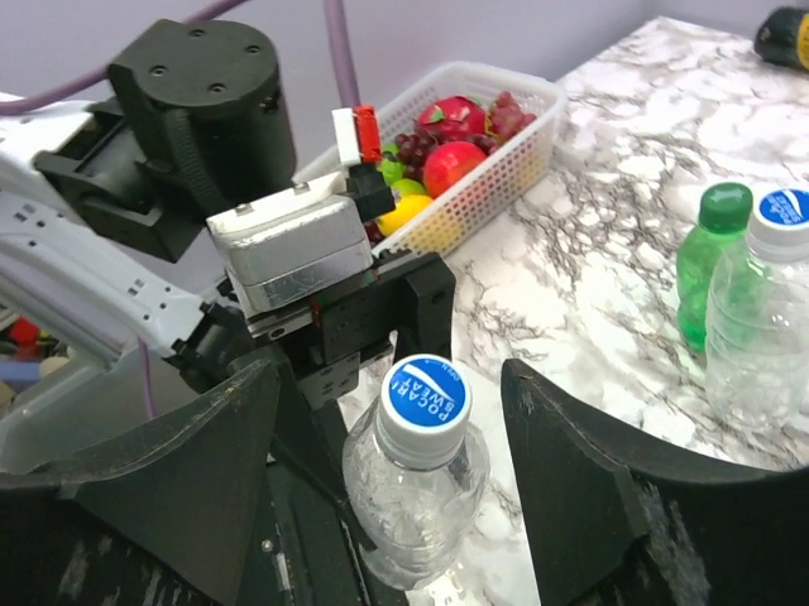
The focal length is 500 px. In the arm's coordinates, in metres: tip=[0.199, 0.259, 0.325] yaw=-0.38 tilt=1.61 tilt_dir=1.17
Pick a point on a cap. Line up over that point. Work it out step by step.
Cap: pixel (425, 403)
Where the gripper would land: (399, 386)
Gap right in the picture ≈ 0.008 m
Gap up in the picture ≈ -0.006 m
Picture right, in the arm's axes = (cos(yaw), sin(yaw)) = (cos(-0.38), sin(-0.38)) = (0.929, -0.371)
Picture up, in the arm's axes = (-sin(yaw), cos(yaw)) = (0.371, 0.929)
Move = gap right · picture right + gap up · picture up = 0.008 · (0.929, -0.371) + (-0.006) · (0.371, 0.929) = (0.005, -0.009) m
Target = tip + move = (0.199, 0.259) + (0.005, -0.009) = (0.204, 0.250) m
Distance to move = √(0.005² + (-0.009)²) = 0.010 m
Lined up to begin with (within 0.02 m)? 0.010 < 0.02, so yes
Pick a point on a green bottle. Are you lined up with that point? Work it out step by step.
Green bottle: pixel (726, 205)
Where the gripper would land: (399, 386)
Gap right in the picture ≈ 0.174 m
Gap up in the picture ≈ 0.175 m
Picture right, in the arm's axes = (cos(yaw), sin(yaw)) = (cos(-0.38), sin(-0.38)) = (0.929, -0.371)
Picture up, in the arm's axes = (-sin(yaw), cos(yaw)) = (0.371, 0.929)
Move = gap right · picture right + gap up · picture up = 0.174 · (0.929, -0.371) + 0.175 · (0.371, 0.929) = (0.227, 0.098) m
Target = tip + move = (0.199, 0.259) + (0.227, 0.098) = (0.426, 0.357) m
Distance to move = √(0.227² + 0.098²) = 0.247 m
Lined up (within 0.02 m)? 0.247 ≥ 0.02, so no
